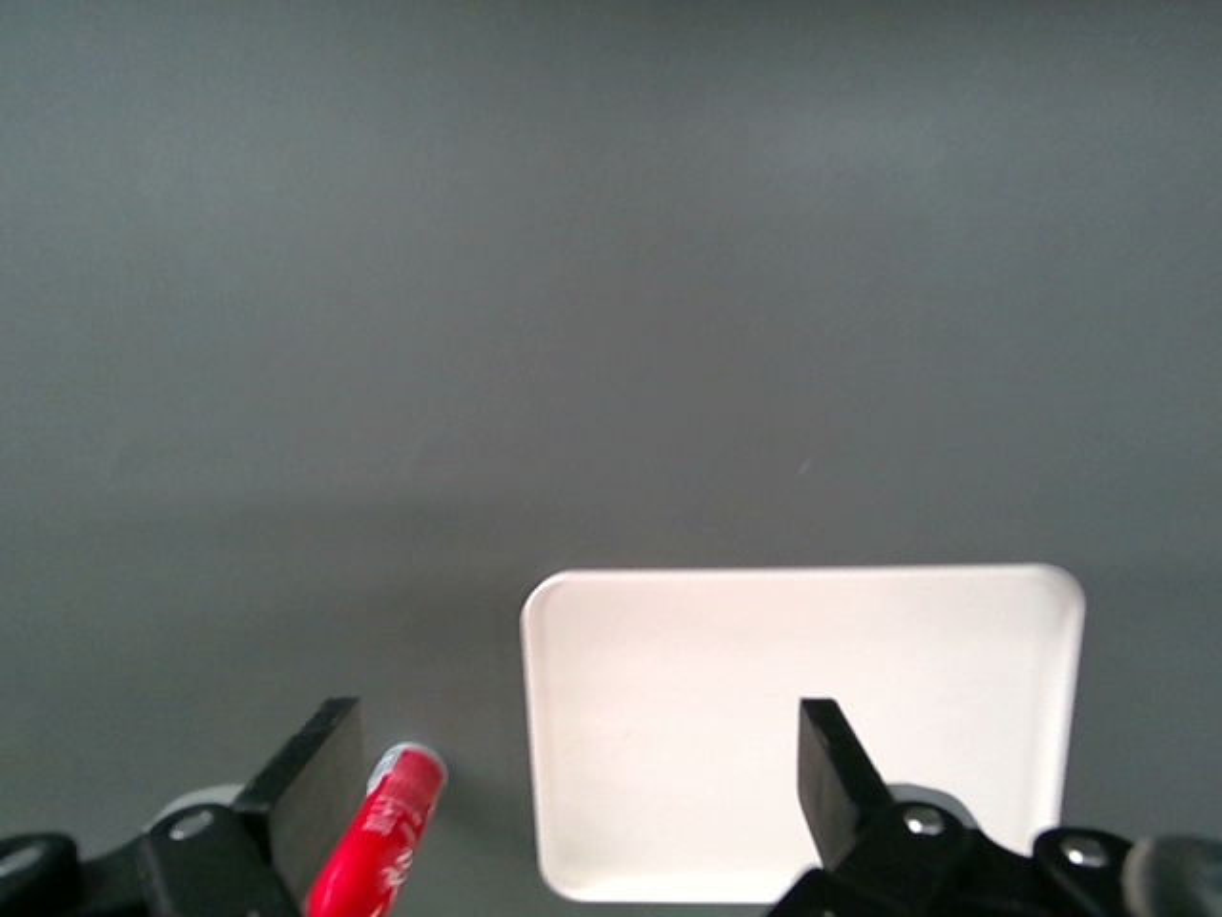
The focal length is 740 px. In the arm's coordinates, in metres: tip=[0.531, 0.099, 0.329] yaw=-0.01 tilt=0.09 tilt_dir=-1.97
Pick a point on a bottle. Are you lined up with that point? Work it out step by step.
Bottle: at (379, 831)
Spot straight below the gripper: (624, 431)
Error right in the picture ≈ -0.158 m
Error up in the picture ≈ -0.242 m
Picture right, in the arm's axes = (cos(yaw), sin(yaw)) = (cos(-0.01), sin(-0.01)) = (1.000, -0.010)
Picture up, in the arm's axes = (-sin(yaw), cos(yaw)) = (0.010, 1.000)
Move = error right * picture right + error up * picture up = -0.158 * (1.000, -0.010) + (-0.242) * (0.010, 1.000) = (-0.160, -0.240) m
New position = tip + move = (0.531, 0.099) + (-0.160, -0.240) = (0.371, -0.141) m
Distance to move = sqrt((-0.160)^2 + (-0.240)^2) = 0.288 m
Lined up (within 0.02 m)? 0.288 >= 0.02, so no
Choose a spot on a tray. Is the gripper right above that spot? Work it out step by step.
Tray: at (802, 667)
Spot straight below the gripper: (624, 431)
Error right in the picture ≈ 0.124 m
Error up in the picture ≈ -0.170 m
Picture right, in the arm's axes = (cos(yaw), sin(yaw)) = (cos(-0.01), sin(-0.01)) = (1.000, -0.010)
Picture up, in the arm's axes = (-sin(yaw), cos(yaw)) = (0.010, 1.000)
Move = error right * picture right + error up * picture up = 0.124 * (1.000, -0.010) + (-0.170) * (0.010, 1.000) = (0.122, -0.171) m
New position = tip + move = (0.531, 0.099) + (0.122, -0.171) = (0.653, -0.072) m
Distance to move = sqrt(0.122^2 + (-0.171)^2) = 0.210 m
Lined up (within 0.02 m)? 0.210 >= 0.02, so no
